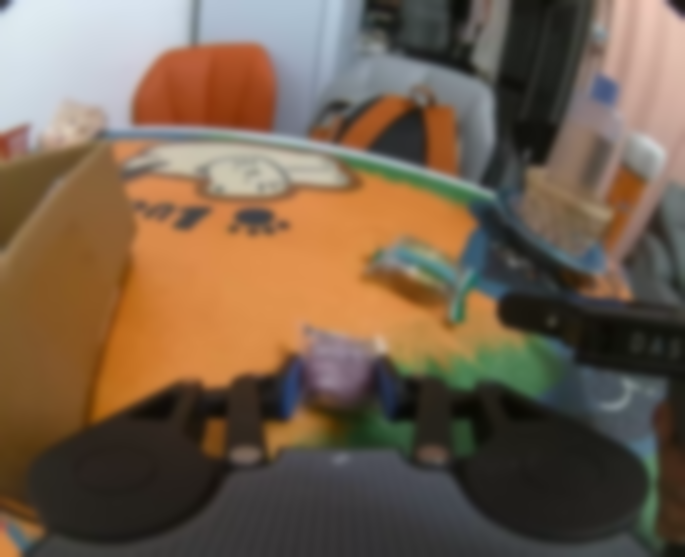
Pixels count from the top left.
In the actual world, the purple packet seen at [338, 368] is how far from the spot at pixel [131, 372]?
~12.1 centimetres
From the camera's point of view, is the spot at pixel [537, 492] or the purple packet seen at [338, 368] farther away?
The purple packet seen at [338, 368] is the more distant one.
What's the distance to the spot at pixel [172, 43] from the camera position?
It's about 75.3 centimetres away.
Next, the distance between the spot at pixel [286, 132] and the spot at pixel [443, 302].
Estimated: 99.7 centimetres.
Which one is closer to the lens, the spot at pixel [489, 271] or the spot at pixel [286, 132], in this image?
The spot at pixel [489, 271].
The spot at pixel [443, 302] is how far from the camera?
The camera is 22.3 centimetres from the spot at pixel [443, 302].
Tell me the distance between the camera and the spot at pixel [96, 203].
13.4 centimetres or so.
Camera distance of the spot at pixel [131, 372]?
15.1 centimetres.
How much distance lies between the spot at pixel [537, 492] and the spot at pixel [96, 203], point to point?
approx 21.3 centimetres
